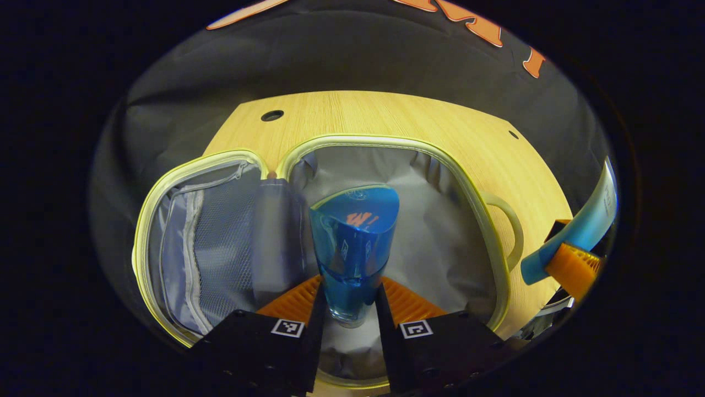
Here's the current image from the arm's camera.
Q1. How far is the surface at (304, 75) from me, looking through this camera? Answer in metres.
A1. Looks like 0.339 metres.

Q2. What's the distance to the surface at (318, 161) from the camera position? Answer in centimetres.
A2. Depth: 23.2 centimetres.

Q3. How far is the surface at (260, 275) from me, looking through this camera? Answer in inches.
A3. Estimated at 4.7 inches.

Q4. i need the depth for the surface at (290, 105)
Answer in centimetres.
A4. Estimated at 40.7 centimetres.

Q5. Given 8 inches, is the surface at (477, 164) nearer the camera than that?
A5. No.

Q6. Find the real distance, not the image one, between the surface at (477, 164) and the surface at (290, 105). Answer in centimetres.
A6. Somewhere around 52.6 centimetres.

